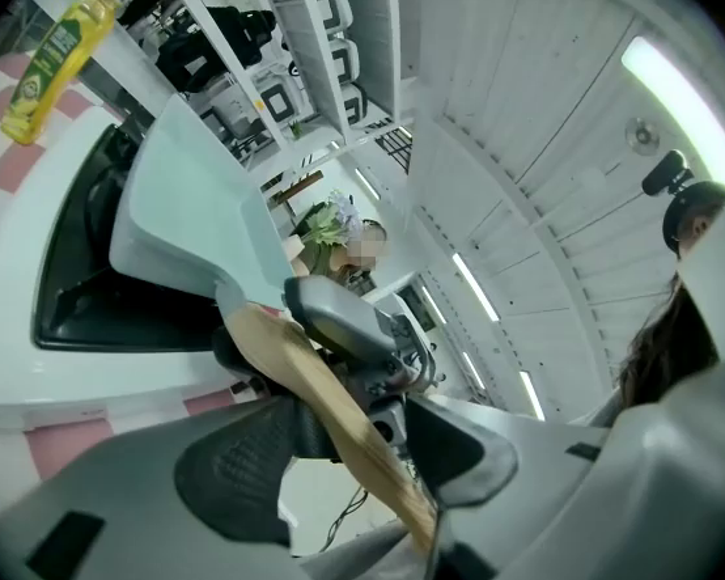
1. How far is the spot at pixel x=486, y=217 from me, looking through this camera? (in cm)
234.0 cm
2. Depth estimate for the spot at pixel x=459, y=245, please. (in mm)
3260 mm
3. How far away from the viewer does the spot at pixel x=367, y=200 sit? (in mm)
4633 mm
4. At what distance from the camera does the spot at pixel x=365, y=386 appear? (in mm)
152 mm
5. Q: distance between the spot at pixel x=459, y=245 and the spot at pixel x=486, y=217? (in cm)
93.9 cm
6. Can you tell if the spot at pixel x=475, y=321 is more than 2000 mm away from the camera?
yes
